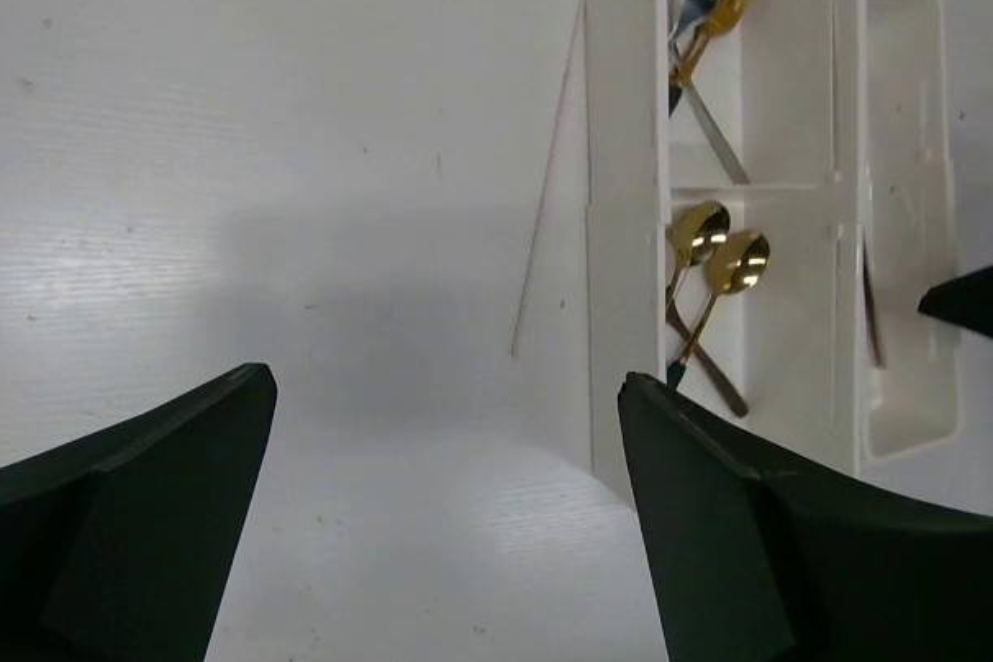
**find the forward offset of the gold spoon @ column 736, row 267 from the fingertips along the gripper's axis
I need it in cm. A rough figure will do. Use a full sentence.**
Ignoring sideways offset, the gold spoon @ column 736, row 267 is ahead of the fingertips along the gripper's pointing direction by 21 centimetres.

